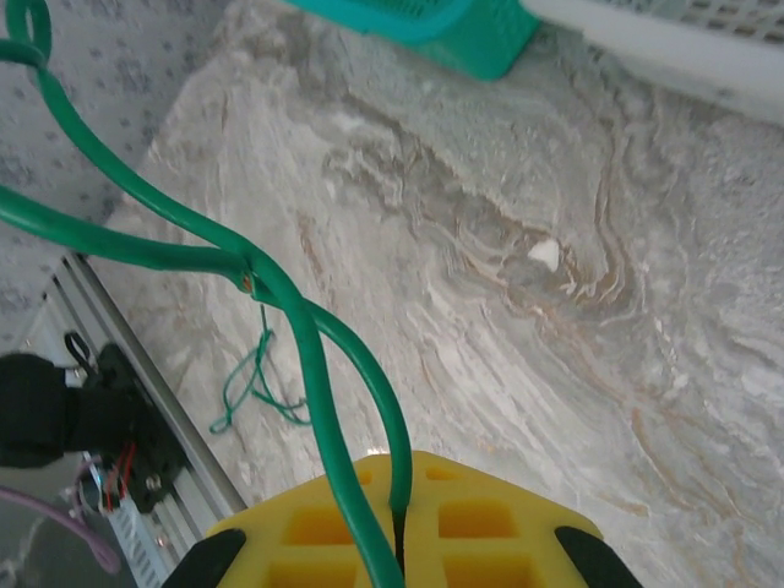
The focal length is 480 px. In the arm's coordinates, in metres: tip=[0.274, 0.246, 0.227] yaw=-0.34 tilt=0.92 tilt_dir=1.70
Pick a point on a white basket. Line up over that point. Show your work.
White basket: pixel (712, 49)
Going straight down, the gripper lands at: (594, 465)
Offset right in the image ≈ 0.085 m
Offset up in the image ≈ 0.148 m
Image right, in the arm's axes = (cos(yaw), sin(yaw)) = (cos(-0.34), sin(-0.34)) = (0.943, -0.333)
Image up, in the arm's axes = (-sin(yaw), cos(yaw)) = (0.333, 0.943)
Move = offset right × image right + offset up × image up = 0.085 × (0.943, -0.333) + 0.148 × (0.333, 0.943) = (0.129, 0.111) m
Target = tip + move = (0.274, 0.246) + (0.129, 0.111) = (0.403, 0.357) m
Length of the move = √(0.129² + 0.111²) = 0.170 m
Lined up already (within 0.02 m)? 0.170 ≥ 0.02, so no
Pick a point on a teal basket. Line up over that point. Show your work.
Teal basket: pixel (478, 37)
Going straight down, the gripper lands at: (594, 465)
Offset right in the image ≈ -0.016 m
Offset up in the image ≈ 0.249 m
Image right, in the arm's axes = (cos(yaw), sin(yaw)) = (cos(-0.34), sin(-0.34)) = (0.943, -0.333)
Image up, in the arm's axes = (-sin(yaw), cos(yaw)) = (0.333, 0.943)
Move = offset right × image right + offset up × image up = -0.016 × (0.943, -0.333) + 0.249 × (0.333, 0.943) = (0.068, 0.240) m
Target = tip + move = (0.274, 0.246) + (0.068, 0.240) = (0.342, 0.486) m
Length of the move = √(0.068² + 0.240²) = 0.249 m
Lined up already (within 0.02 m)? 0.249 ≥ 0.02, so no
